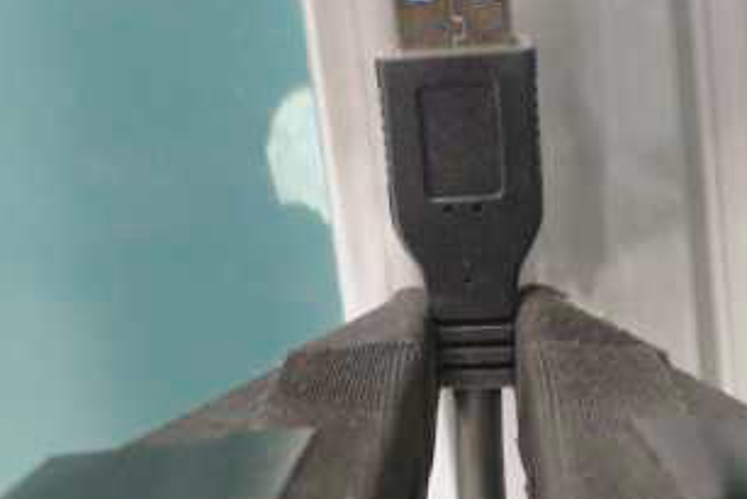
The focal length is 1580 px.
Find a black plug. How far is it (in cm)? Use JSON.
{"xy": [461, 103], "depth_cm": 15.5}
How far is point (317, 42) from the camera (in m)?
0.196
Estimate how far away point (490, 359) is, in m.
0.160
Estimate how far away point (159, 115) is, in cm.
20.3
